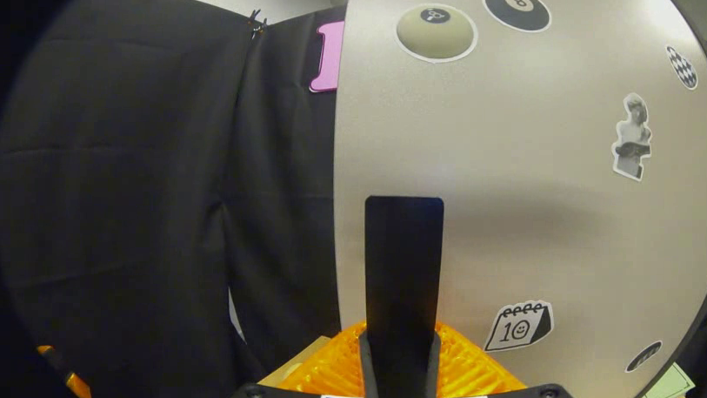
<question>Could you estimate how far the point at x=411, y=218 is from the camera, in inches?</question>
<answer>4 in</answer>
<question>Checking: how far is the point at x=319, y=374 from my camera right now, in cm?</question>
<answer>8 cm</answer>
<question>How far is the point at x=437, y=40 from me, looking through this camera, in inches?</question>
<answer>5 in</answer>
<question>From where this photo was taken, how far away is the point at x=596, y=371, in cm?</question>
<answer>10 cm</answer>
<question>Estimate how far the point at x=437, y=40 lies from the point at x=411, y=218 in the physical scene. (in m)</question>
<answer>0.11 m</answer>
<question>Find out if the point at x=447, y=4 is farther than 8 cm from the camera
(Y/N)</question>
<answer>Y</answer>
